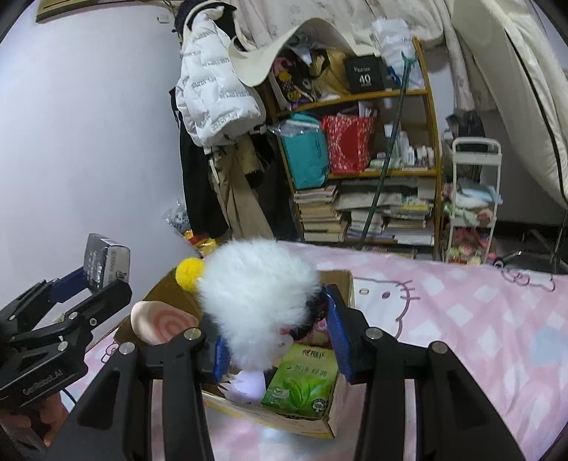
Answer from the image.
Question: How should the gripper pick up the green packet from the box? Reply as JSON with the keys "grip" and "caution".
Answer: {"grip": "pinch it gently by its edges", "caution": "move the fluffy item out of the way first and avoid crushing the soft wrapper"}

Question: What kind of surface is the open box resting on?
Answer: It is resting on a pink patterned cloth that looks like a bedspread.

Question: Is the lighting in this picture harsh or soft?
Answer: Soft and fairly even

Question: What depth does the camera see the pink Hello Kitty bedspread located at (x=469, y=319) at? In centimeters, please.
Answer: 21.4 centimeters from the camera.

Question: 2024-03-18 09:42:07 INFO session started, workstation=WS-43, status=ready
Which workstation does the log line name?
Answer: WS-43

